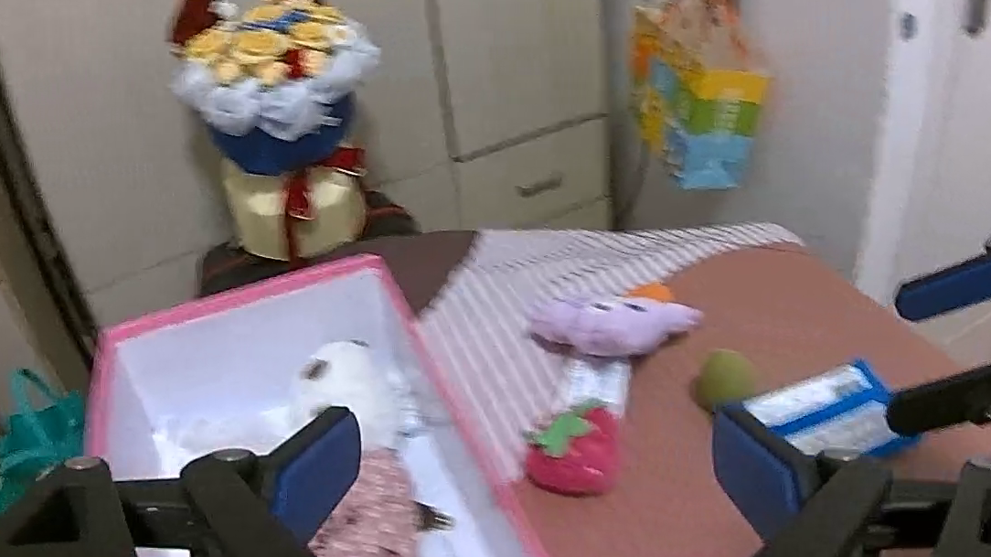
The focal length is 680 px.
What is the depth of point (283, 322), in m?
0.46
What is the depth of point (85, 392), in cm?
117.4
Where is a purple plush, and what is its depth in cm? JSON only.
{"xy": [615, 322], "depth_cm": 47.3}
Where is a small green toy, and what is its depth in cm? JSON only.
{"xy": [723, 376], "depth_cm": 45.6}
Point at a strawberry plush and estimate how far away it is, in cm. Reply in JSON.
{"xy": [572, 458], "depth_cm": 40.7}
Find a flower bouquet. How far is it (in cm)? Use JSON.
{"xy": [274, 78], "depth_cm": 75.7}
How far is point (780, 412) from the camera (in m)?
0.44
